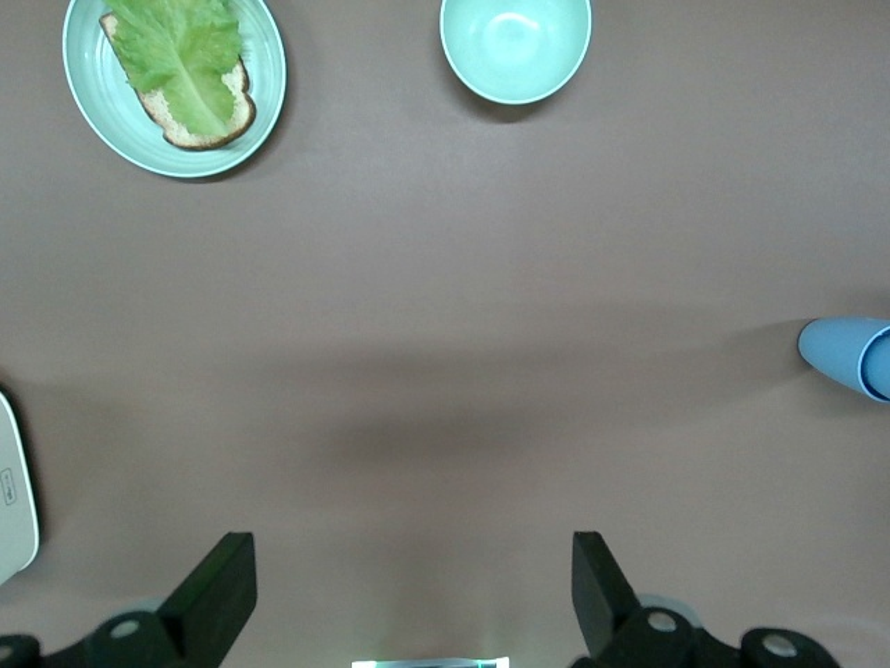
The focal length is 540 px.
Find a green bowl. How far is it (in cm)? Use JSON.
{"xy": [515, 52], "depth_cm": 52.3}
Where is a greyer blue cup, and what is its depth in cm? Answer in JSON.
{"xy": [848, 348], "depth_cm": 52.4}
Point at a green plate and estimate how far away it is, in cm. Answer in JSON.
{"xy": [109, 105], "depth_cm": 51.4}
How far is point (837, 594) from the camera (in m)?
0.677
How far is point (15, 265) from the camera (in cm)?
54.9
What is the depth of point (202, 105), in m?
0.489
